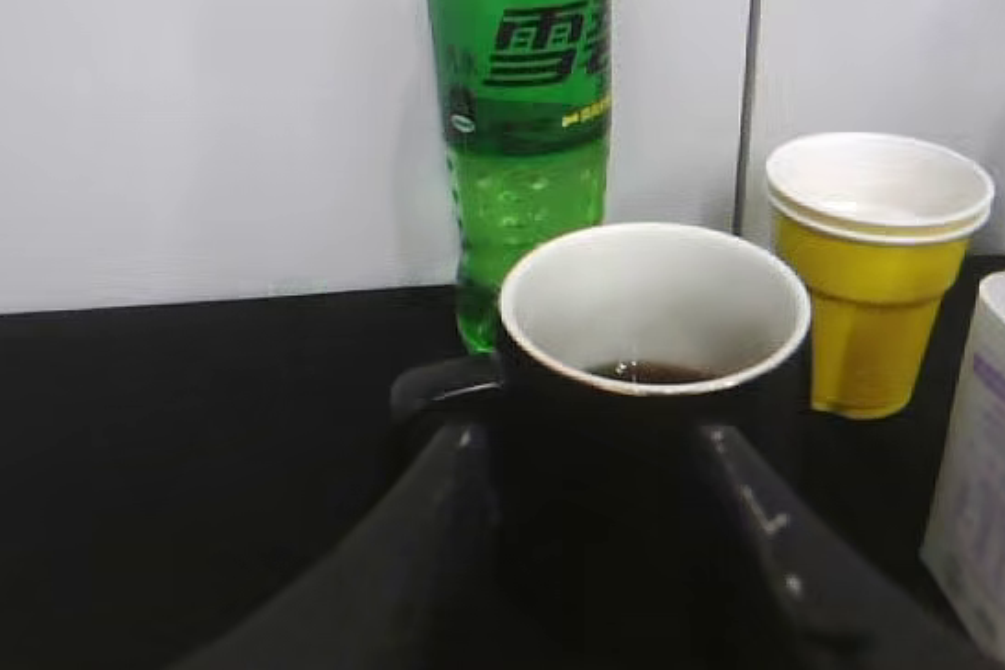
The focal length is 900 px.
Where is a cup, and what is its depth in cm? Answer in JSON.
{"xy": [890, 274], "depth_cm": 28.1}
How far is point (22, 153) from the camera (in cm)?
35.0
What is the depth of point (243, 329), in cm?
37.0
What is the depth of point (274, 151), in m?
0.360
